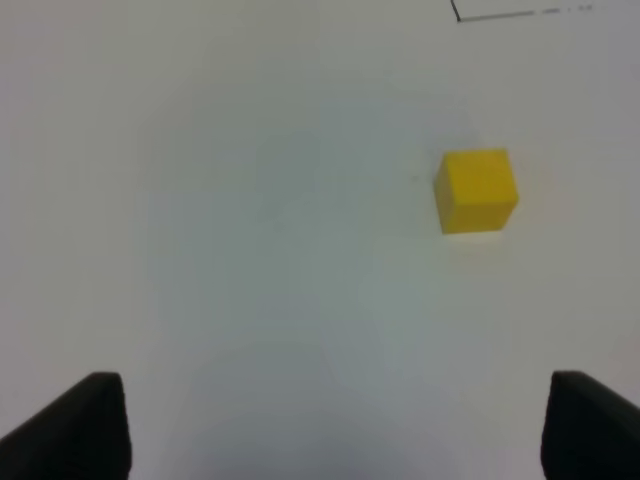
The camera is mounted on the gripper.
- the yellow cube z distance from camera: 35 centimetres
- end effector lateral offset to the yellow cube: 9 centimetres right
